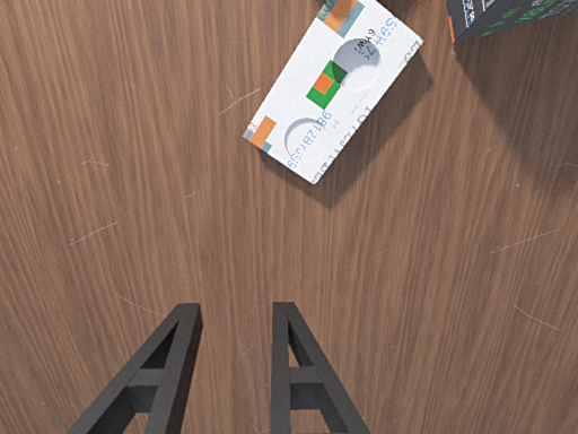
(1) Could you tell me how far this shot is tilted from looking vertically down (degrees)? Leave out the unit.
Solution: 25
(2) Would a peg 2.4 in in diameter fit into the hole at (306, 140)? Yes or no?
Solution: no
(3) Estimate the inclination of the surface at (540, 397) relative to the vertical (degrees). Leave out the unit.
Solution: 90
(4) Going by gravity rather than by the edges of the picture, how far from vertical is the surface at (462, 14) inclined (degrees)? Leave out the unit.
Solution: 0
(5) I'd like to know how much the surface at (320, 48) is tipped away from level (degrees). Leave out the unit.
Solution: 0
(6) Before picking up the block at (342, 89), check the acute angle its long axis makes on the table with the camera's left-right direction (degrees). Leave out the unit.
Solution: 56
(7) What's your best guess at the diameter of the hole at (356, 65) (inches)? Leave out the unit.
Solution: 1.2
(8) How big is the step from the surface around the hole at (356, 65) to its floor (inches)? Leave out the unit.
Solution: 0.6
